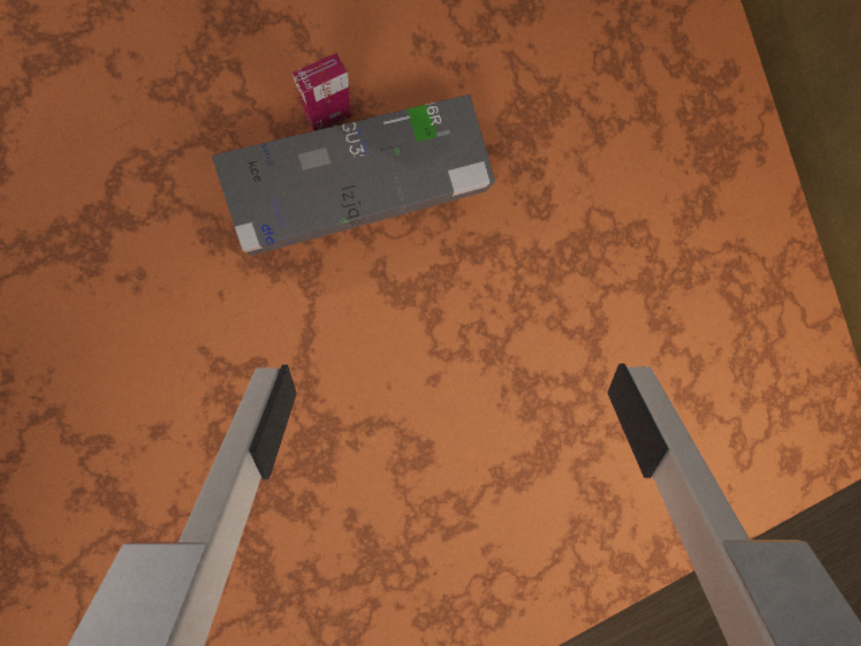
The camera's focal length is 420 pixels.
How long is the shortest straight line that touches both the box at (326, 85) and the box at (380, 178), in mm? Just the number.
10
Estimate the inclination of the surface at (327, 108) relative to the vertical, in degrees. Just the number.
0
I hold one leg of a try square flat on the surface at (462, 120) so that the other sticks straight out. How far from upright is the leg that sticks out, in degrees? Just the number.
0
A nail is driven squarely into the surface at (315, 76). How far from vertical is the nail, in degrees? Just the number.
0
